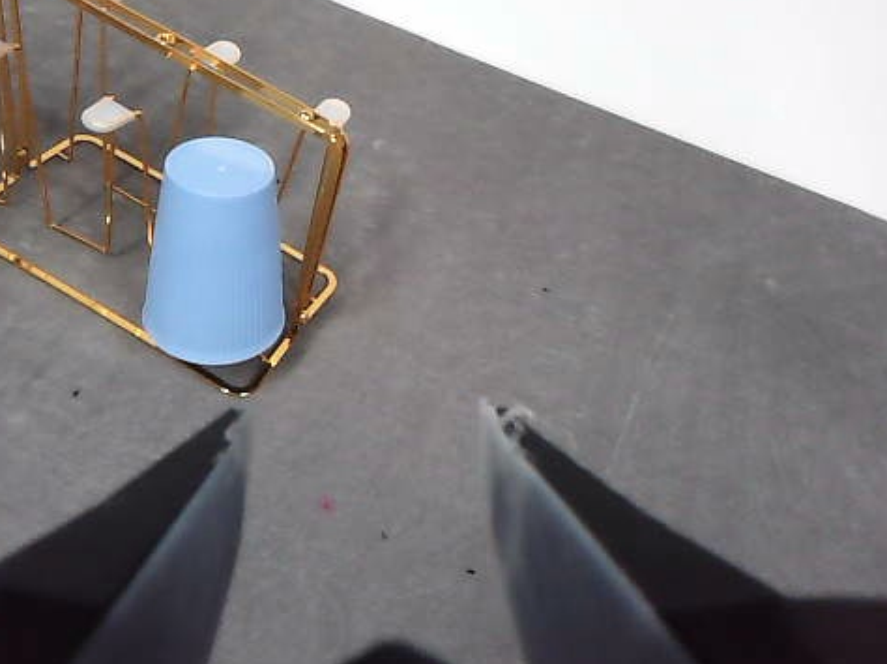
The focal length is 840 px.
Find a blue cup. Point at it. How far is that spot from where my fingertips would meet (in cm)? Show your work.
Where the fingertips would meet: pixel (381, 429), depth ≈ 13.4 cm
Blue cup: pixel (214, 283), depth ≈ 44.4 cm
Ahead = object depth − fingertip depth = 44.4 − 13.4 = 31.0 cm
Right of the fingertips ≈ -8.8 cm
Down from the fingertips ≈ -1.7 cm
Distance = √(ahead² + right² + down²) = √(31.0² + (-8.8)² + (-1.7)²) = 32.3 cm
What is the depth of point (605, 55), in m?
0.817
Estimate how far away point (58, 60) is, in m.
0.681
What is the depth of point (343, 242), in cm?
62.9
